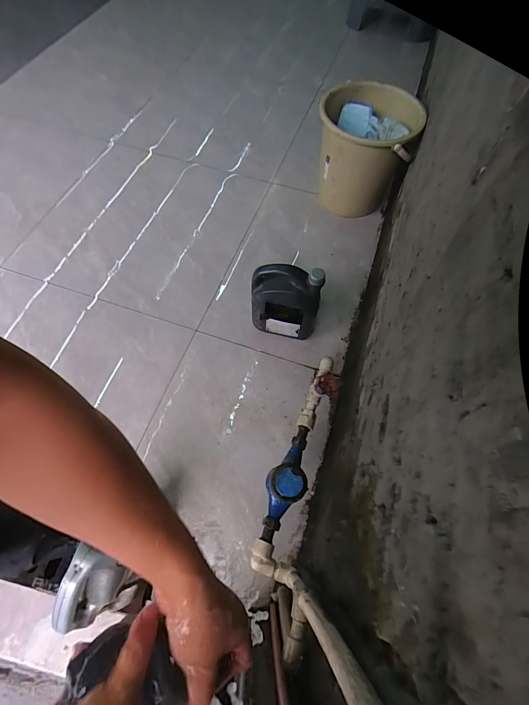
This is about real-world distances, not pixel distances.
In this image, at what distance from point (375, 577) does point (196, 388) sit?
2.621 ft

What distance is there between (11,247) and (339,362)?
1411mm

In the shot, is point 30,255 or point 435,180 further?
point 30,255

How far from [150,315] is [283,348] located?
48.9cm

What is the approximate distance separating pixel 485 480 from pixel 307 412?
2.042 feet

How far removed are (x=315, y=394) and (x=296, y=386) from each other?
0.194 m

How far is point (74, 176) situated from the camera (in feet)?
4.538

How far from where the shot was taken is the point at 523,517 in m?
0.193

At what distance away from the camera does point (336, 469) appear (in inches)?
31.00

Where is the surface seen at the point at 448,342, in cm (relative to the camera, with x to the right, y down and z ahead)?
(21.2, -1.2, 38.0)

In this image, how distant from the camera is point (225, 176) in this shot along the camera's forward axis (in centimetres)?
156.4

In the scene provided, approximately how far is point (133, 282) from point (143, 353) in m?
0.322

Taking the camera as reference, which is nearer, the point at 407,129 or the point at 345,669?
the point at 345,669

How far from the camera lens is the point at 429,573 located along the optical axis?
271mm

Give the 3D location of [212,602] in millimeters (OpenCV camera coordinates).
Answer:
(-46, 220, 292)

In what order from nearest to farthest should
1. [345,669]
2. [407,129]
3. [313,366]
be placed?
[345,669], [313,366], [407,129]

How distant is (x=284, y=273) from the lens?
3.099 ft

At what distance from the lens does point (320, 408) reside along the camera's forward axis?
1.043 meters

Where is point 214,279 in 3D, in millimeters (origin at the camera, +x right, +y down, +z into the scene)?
(-193, -281, 1272)

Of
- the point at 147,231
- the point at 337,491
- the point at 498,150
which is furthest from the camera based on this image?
the point at 147,231

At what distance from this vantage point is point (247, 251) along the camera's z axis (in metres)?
1.375

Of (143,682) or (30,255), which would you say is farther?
(30,255)

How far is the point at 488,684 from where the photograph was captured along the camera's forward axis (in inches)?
7.22
